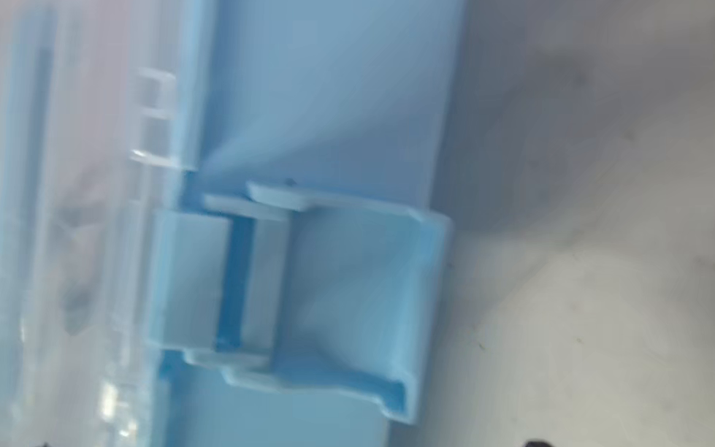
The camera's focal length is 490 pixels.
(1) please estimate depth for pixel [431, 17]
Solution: Close to 11 cm.
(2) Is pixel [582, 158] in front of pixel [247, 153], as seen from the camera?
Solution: No.
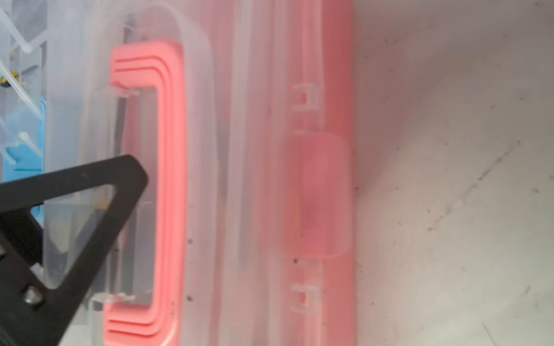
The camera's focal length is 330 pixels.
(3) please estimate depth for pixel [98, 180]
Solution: Close to 14 cm.
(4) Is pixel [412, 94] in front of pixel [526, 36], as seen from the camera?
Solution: No.
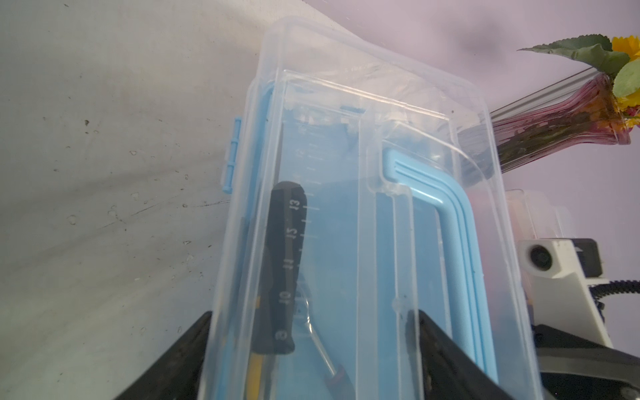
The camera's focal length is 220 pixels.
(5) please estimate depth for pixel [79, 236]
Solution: Close to 13 cm.
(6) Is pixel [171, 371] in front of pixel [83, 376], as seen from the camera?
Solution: Yes.
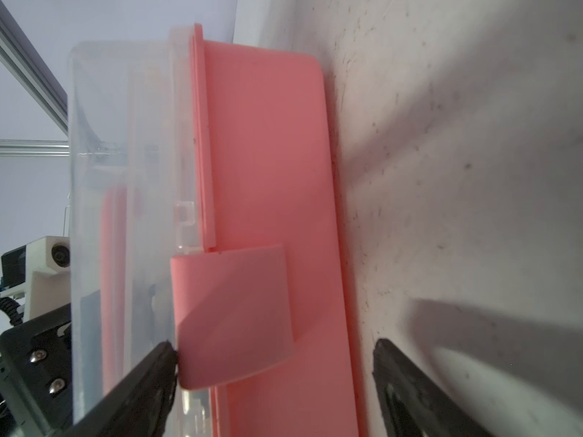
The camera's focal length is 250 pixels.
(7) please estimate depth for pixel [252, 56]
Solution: Close to 12 cm.
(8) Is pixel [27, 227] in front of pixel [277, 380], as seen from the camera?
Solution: No.
